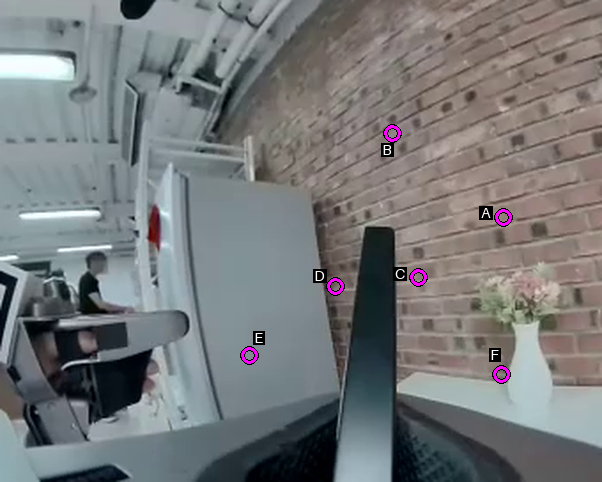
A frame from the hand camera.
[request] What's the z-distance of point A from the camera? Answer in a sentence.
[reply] It's roughly 0.587 m from the lens.
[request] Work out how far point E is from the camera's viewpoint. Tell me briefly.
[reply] 0.888 m.
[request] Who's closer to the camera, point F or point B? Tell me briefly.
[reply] Should be point F.
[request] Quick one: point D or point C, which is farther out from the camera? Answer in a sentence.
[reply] That would be point D.
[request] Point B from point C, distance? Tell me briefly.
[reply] 0.524 m
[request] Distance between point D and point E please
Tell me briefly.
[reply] Estimated: 0.478 m.
